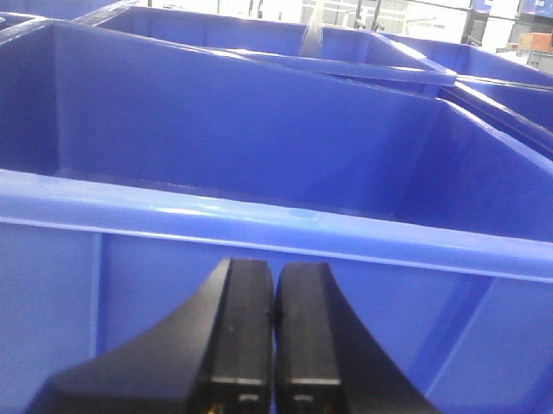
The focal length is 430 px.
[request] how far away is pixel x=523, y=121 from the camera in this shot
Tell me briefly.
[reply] 18.6 in from the camera.
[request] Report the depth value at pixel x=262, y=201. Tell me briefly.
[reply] Its depth is about 19.7 in.
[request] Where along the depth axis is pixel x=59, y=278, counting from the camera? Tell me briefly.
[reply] About 7.9 in.
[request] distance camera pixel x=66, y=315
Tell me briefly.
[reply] Maybe 8.3 in.
